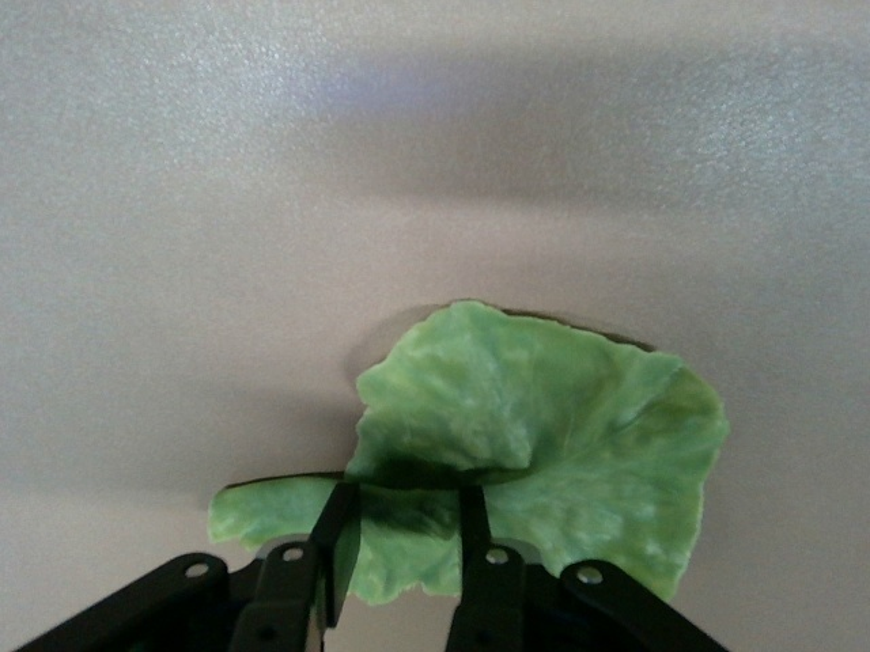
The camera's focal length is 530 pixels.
* **the leaf at (556, 423) distance from fingertips:** 6.0 cm
